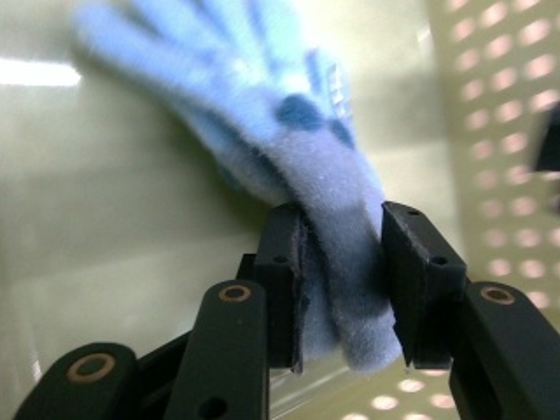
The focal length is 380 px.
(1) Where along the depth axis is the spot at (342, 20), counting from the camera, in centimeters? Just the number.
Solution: 17.0
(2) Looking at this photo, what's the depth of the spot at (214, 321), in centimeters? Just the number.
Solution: 5.1
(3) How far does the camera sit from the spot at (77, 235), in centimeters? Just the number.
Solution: 12.1
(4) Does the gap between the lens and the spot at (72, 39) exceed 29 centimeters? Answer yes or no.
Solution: no
